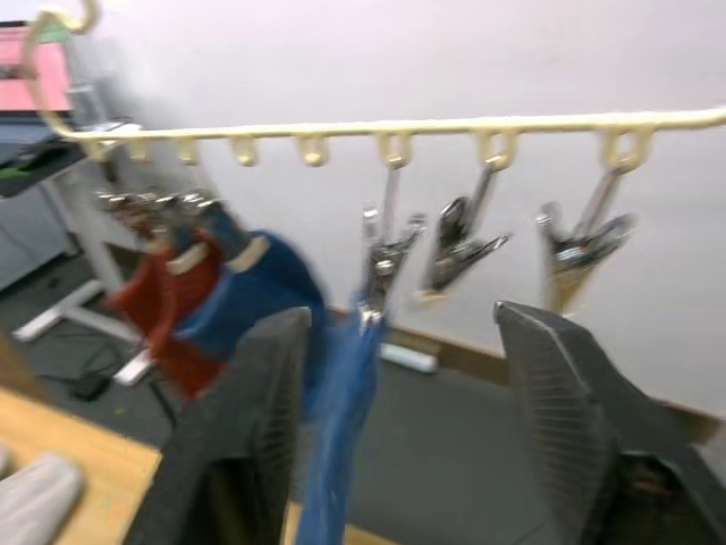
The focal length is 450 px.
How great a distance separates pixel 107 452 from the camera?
0.368 metres

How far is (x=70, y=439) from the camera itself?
1.244ft

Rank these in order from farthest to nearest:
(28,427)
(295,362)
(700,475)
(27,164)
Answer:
1. (27,164)
2. (28,427)
3. (295,362)
4. (700,475)

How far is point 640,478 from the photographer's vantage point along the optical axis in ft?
0.196

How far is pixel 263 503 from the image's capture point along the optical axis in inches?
2.57

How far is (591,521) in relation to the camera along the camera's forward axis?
67 millimetres

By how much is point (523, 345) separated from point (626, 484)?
0.033 m

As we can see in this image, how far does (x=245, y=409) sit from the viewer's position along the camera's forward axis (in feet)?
0.217

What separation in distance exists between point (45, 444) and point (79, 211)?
75.4 centimetres

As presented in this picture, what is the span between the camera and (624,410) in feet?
0.210

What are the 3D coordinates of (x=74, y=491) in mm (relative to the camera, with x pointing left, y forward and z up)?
(224, 340, -172)

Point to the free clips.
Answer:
(461, 244)

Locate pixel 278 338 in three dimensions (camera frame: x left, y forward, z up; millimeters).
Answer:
(15, 81, -13)

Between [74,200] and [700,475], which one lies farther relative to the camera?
[74,200]

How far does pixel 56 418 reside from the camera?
15.72 inches

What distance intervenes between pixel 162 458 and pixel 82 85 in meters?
1.229

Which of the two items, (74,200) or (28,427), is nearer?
(28,427)

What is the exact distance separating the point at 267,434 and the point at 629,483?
2.03 inches
